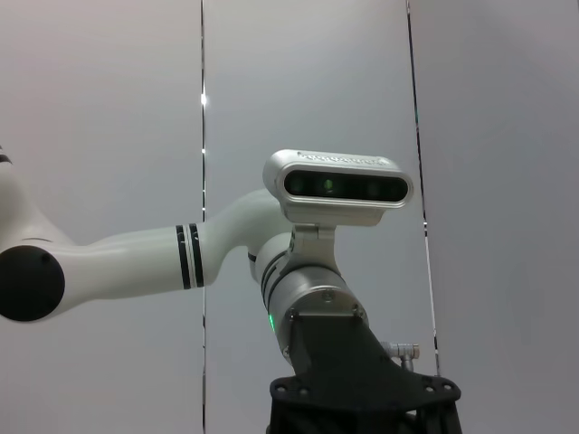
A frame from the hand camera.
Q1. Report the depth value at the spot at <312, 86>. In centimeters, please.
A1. Approximately 101.1 centimeters.

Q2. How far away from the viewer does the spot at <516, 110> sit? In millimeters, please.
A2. 787 millimeters or so.

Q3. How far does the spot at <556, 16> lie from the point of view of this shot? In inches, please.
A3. Estimated at 28.3 inches.

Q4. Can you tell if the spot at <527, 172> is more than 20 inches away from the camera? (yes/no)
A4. Yes

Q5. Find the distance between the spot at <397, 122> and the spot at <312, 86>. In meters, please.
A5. ~0.175 meters

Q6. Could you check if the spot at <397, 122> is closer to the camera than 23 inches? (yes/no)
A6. No

